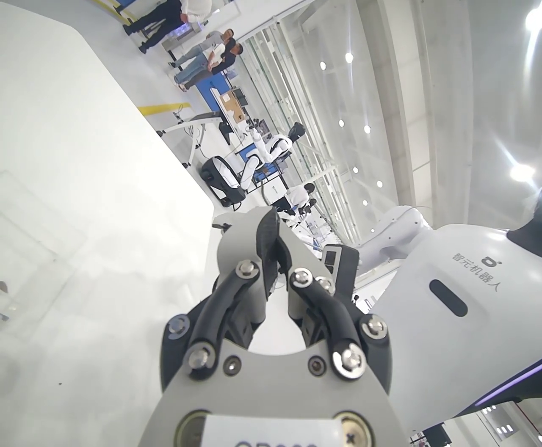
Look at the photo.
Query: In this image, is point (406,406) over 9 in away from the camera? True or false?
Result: true
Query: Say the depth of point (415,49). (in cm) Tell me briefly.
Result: Point (415,49) sits 282.4 cm from the camera.
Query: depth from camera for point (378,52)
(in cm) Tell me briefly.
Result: Point (378,52) lies at roughly 332.7 cm from the camera.
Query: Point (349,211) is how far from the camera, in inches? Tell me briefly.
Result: The distance from the camera to point (349,211) is 244.3 in.
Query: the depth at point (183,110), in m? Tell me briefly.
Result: Point (183,110) sits 3.444 m from the camera.
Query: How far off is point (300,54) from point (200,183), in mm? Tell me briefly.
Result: The straight-line distance between point (200,183) and point (300,54) is 4258 mm.
